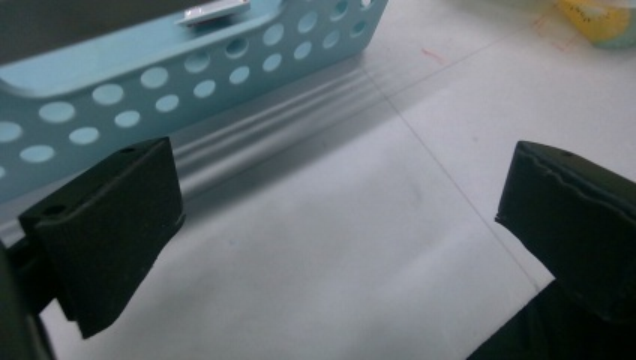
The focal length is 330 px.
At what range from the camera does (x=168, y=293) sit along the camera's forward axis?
0.392ft

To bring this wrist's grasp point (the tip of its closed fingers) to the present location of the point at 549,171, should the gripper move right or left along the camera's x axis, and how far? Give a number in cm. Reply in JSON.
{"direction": "right", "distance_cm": 4.7}

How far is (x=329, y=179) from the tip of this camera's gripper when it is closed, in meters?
0.04

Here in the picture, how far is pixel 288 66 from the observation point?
14.7cm

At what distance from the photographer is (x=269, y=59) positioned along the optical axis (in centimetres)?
13.3

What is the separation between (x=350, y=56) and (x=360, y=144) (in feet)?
0.17

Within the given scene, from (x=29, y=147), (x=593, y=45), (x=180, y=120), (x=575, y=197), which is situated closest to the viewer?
(x=575, y=197)

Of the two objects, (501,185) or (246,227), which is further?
(501,185)

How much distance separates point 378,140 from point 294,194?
0.160ft

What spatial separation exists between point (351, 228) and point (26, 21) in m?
0.12

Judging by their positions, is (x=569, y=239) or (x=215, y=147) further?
(x=215, y=147)

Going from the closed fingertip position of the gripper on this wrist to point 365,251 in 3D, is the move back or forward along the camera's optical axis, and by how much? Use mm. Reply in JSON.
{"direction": "forward", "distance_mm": 27}

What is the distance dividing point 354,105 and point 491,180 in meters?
0.07

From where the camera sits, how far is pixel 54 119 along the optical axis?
0.10 m

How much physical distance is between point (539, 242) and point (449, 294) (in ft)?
0.20

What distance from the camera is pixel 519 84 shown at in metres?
0.18

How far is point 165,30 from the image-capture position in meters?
0.16

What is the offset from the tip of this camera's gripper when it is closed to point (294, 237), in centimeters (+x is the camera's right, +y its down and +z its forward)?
(-1.4, 2.8, 2.5)

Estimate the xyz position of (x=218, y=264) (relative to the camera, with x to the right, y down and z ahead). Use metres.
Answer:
(-0.039, 0.033, 0.125)

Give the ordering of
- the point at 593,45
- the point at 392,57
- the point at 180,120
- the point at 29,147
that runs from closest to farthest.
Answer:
the point at 29,147 → the point at 180,120 → the point at 392,57 → the point at 593,45

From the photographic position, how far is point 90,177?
0.212 ft

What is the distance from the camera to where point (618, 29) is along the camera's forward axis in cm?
18.8

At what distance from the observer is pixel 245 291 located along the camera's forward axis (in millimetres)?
123

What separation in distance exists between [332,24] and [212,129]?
0.227 feet

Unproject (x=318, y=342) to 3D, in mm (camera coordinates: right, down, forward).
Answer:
(0, 60, 119)

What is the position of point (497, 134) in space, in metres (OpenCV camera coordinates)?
(0.091, -0.024, 0.165)

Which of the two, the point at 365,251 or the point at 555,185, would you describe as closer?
the point at 555,185
